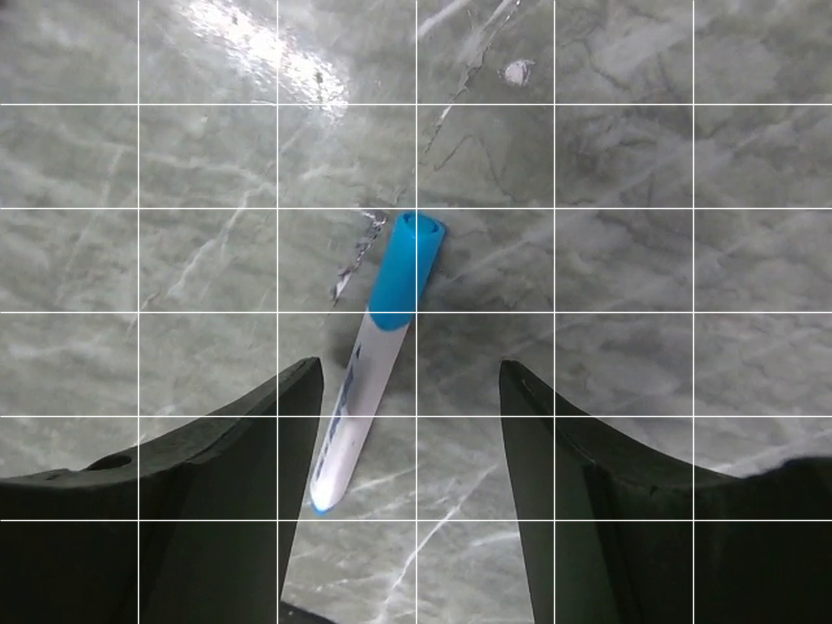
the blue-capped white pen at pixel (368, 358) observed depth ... 14.8 centimetres
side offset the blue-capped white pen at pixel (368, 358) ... left: 1.1 centimetres
